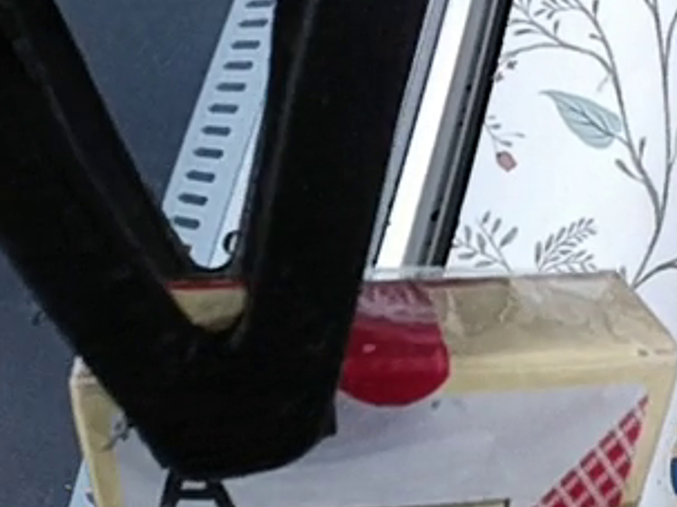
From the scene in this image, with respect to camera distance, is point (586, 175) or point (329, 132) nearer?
point (329, 132)

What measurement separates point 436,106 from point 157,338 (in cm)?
23.3

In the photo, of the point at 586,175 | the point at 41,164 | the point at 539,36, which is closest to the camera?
the point at 41,164

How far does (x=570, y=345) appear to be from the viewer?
8.0 cm

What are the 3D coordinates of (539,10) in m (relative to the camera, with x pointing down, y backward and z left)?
(-0.092, -0.273, -0.077)

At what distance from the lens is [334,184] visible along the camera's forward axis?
0.063 metres

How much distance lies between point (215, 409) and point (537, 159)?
0.690 feet

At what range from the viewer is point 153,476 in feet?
0.262

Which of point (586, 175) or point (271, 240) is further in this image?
point (586, 175)

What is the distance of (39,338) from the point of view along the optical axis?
1.194 ft

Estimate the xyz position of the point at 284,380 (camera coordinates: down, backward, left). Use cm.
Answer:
(1.2, -7.0, 0.5)

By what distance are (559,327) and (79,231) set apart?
0.052 meters

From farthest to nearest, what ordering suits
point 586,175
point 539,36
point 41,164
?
1. point 539,36
2. point 586,175
3. point 41,164

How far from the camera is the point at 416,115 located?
28.8 cm

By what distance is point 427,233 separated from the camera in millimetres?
274

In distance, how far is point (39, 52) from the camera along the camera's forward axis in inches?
2.38

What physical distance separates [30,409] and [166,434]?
32.1 cm

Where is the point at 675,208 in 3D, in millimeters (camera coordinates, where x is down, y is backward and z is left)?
(-13, -230, -109)

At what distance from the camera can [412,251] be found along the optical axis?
10.83 inches

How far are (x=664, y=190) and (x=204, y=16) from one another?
0.240 meters

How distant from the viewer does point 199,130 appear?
344 millimetres

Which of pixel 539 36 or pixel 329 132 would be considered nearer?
pixel 329 132

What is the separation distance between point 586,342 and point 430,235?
194 mm
